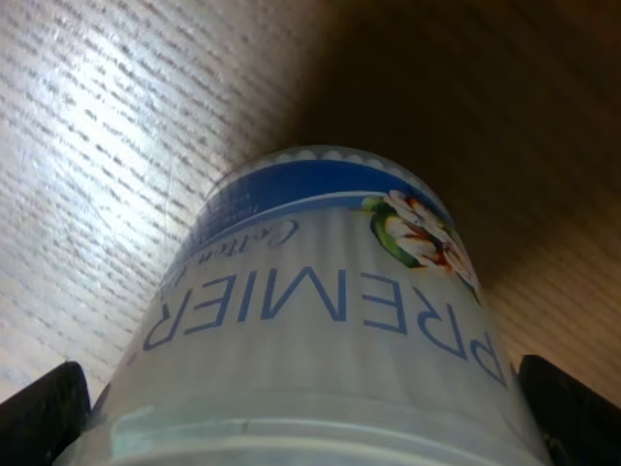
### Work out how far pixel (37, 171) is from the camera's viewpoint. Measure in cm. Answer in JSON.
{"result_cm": 12.6}

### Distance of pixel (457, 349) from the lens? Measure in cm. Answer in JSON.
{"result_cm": 6.8}

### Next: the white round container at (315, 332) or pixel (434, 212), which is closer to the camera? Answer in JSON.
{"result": "white round container at (315, 332)"}

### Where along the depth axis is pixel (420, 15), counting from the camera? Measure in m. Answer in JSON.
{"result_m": 0.103}

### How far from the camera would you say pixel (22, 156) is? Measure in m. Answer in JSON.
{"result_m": 0.124}

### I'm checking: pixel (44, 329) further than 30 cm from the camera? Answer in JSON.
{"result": false}

